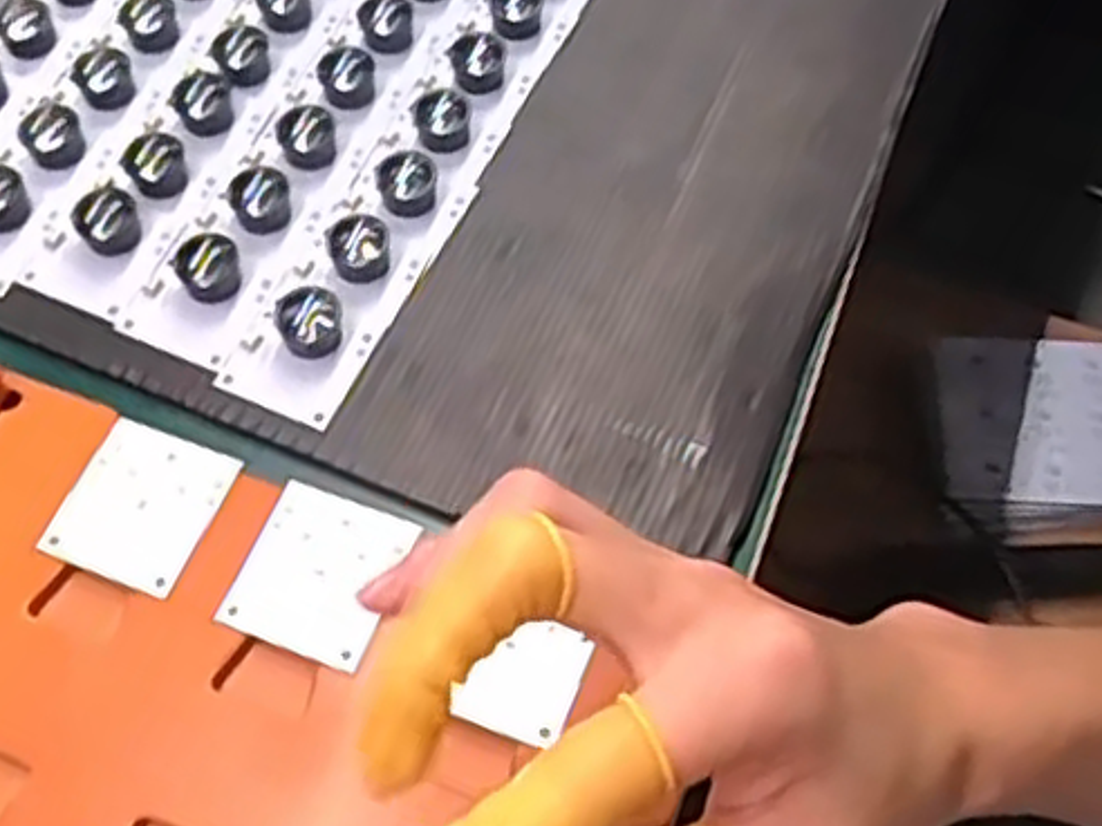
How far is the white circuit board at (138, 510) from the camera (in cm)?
40.6
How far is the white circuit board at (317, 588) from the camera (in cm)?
39.3
